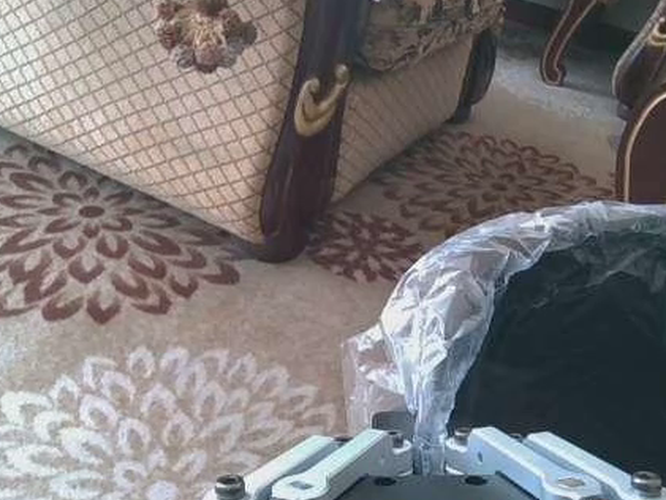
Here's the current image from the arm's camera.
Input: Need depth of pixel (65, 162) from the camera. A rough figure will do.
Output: 119 cm
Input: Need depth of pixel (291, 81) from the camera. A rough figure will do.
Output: 85 cm
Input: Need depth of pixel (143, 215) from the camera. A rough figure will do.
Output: 108 cm
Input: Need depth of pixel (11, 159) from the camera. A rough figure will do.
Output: 118 cm
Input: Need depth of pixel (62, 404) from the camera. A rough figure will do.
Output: 74 cm
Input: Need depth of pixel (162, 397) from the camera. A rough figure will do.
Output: 76 cm
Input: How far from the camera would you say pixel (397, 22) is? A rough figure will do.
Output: 95 cm
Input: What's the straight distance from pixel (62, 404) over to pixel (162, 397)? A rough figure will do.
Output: 11 cm
